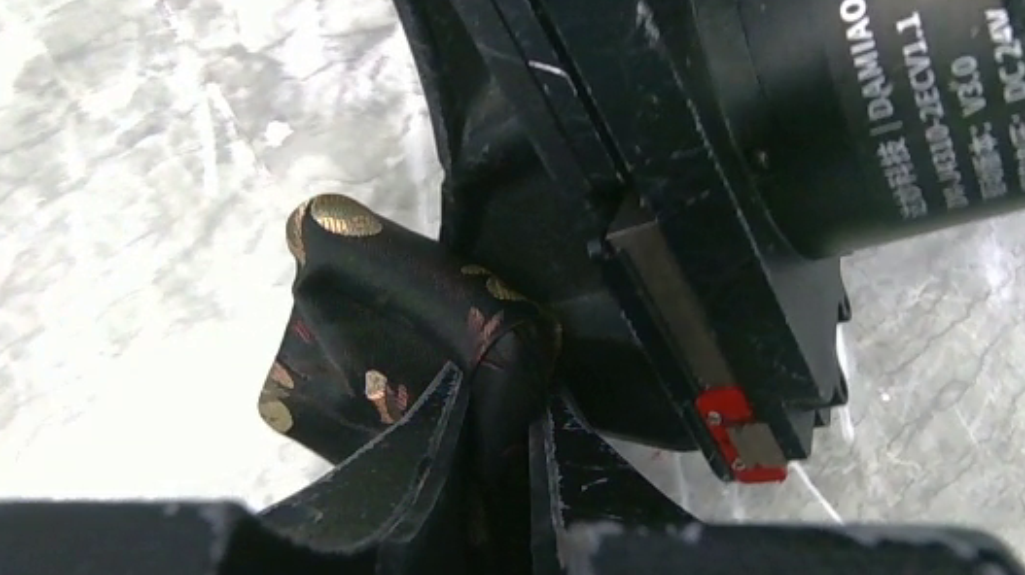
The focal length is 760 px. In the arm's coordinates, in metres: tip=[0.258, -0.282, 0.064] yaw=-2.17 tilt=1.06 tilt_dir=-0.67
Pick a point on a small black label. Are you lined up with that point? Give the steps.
Small black label: at (946, 100)
Where the gripper would land if lowered straight down: (509, 380)
Gap right in the picture ≈ 0.040 m
Gap up in the picture ≈ 0.027 m
Picture right, in the arm's axes = (cos(yaw), sin(yaw)) = (cos(-2.17), sin(-2.17)) = (-0.564, -0.826)
Picture up, in the arm's axes = (-sin(yaw), cos(yaw)) = (0.826, -0.564)
Move = gap right × picture right + gap up × picture up = 0.040 × (-0.564, -0.826) + 0.027 × (0.826, -0.564) = (0.000, -0.048) m
Target = tip + move = (0.258, -0.282) + (0.000, -0.048) = (0.258, -0.330) m
Distance to move = √(0.000² + (-0.048)²) = 0.048 m
Lined up (within 0.02 m)? 0.048 ≥ 0.02, so no
